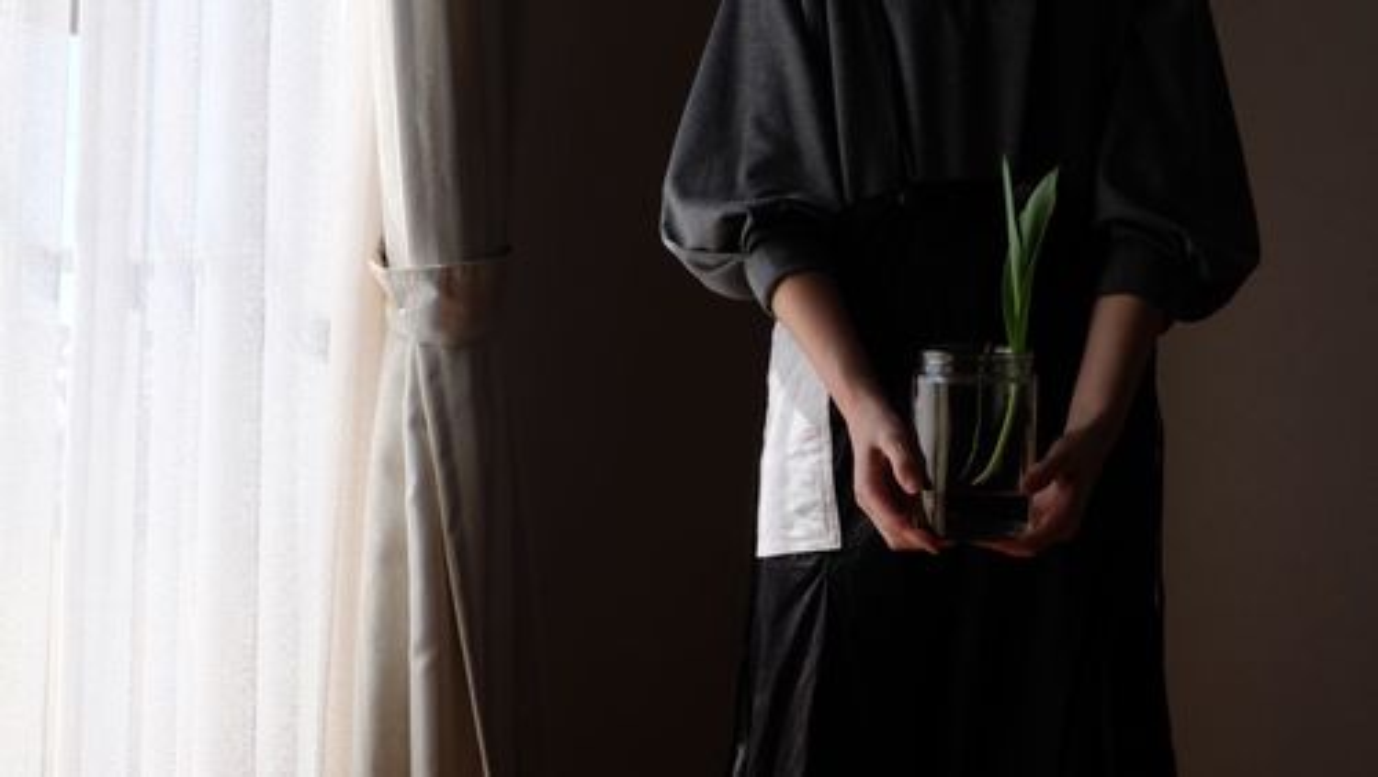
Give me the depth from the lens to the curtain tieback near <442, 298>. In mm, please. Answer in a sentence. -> Relative to the camera, the curtain tieback near <442, 298> sits at a depth of 2178 mm.
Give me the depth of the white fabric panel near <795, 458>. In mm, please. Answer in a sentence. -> Relative to the camera, the white fabric panel near <795, 458> sits at a depth of 1729 mm.
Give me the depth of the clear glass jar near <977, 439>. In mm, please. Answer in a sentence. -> Relative to the camera, the clear glass jar near <977, 439> sits at a depth of 1545 mm.
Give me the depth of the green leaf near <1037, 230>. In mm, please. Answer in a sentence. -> Relative to the camera, the green leaf near <1037, 230> sits at a depth of 1579 mm.
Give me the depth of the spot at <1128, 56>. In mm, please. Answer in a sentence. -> Relative to the camera, the spot at <1128, 56> sits at a depth of 1722 mm.
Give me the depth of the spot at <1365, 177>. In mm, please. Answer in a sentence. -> Relative to the camera, the spot at <1365, 177> sits at a depth of 2562 mm.
